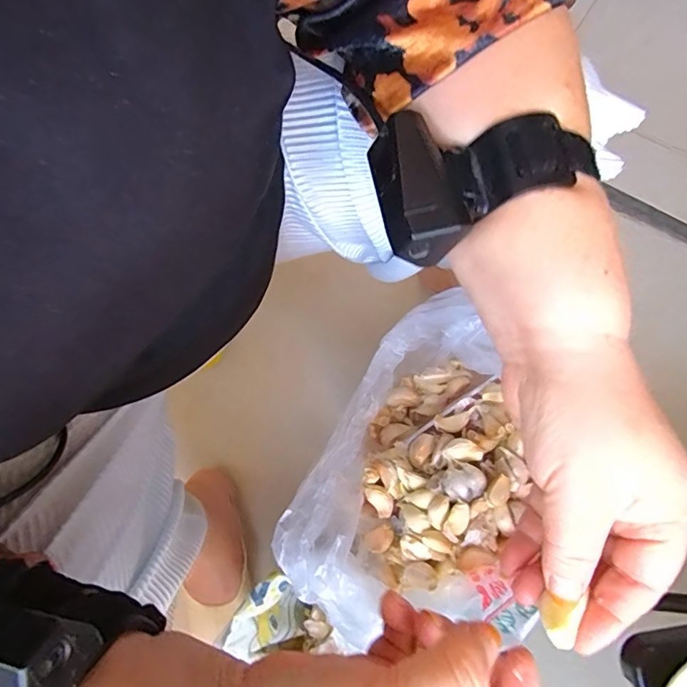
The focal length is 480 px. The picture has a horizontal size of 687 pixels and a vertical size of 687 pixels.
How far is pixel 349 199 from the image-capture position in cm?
37.4

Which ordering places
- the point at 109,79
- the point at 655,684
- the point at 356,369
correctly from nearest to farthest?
1. the point at 109,79
2. the point at 655,684
3. the point at 356,369

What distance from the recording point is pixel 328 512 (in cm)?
39.5

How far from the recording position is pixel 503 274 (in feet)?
0.735

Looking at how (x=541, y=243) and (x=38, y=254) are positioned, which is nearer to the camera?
(x=38, y=254)

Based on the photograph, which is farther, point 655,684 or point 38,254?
point 655,684

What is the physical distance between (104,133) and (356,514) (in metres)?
0.322

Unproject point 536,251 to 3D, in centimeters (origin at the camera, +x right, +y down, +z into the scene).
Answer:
(8.6, -4.1, 21.5)

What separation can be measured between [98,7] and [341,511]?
353 mm

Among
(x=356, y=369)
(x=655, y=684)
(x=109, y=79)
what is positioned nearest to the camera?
(x=109, y=79)

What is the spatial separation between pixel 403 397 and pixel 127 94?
0.344 metres

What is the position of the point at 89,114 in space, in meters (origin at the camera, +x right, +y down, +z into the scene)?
(-0.094, -0.084, 0.179)

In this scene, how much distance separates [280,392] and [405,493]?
32.8 cm

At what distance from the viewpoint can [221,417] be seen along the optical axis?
0.703 meters

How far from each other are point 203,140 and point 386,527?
0.323 meters

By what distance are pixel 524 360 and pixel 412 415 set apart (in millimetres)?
247

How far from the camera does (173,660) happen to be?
0.202 meters

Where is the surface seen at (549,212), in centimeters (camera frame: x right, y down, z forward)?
(9.1, -5.8, 21.3)

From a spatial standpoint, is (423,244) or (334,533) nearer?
(423,244)

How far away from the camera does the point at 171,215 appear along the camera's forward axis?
21.4 centimetres

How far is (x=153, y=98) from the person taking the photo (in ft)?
0.606

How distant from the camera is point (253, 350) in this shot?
70.3cm

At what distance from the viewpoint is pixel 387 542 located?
1.302 feet
